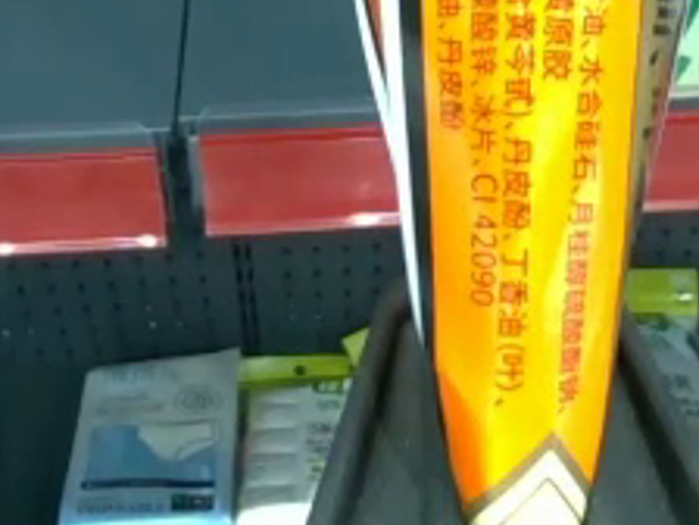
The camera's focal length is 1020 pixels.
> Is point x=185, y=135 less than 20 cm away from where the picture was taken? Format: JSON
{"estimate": false}
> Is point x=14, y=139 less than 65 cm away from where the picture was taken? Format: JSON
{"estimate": true}
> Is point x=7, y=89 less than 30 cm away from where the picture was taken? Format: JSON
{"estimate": false}
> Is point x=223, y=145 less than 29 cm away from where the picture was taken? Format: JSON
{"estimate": false}
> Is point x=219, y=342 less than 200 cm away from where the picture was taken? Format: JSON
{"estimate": true}
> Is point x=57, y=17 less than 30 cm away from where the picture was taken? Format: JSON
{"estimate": false}
